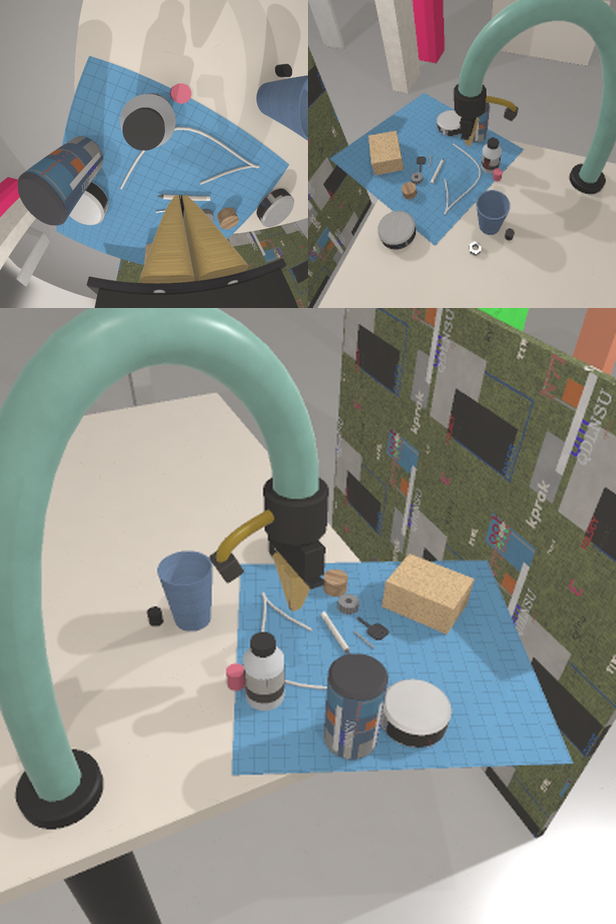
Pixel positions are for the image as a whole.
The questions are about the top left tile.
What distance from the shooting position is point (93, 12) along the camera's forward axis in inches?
5.80

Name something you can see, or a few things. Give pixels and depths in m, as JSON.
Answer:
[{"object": "bottle", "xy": [147, 122], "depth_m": 0.105}, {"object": "cup", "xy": [287, 104], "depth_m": 0.112}, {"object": "pen", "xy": [192, 197], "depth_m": 0.245}, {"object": "cylinder", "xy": [180, 93], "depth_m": 0.165}, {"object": "can", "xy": [60, 180], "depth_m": 0.128}]

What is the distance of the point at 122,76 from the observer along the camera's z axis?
0.609 ft

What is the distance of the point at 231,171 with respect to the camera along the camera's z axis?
0.742 ft

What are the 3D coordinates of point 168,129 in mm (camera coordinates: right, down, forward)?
(13, -21, 129)

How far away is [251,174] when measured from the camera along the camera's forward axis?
0.757 feet

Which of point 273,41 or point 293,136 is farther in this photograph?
point 293,136

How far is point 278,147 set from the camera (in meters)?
0.210

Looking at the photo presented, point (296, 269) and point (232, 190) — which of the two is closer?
point (232, 190)

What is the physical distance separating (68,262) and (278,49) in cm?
284.4

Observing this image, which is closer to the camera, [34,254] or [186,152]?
[186,152]

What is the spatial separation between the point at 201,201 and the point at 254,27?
30.1cm

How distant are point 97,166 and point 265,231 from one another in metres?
0.910

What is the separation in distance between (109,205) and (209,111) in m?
0.230

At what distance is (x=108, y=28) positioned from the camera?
0.522ft

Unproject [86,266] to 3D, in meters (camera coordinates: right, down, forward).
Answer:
(-0.977, 1.581, 1.681)

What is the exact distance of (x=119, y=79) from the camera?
18.7cm

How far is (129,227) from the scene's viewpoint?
0.291 m
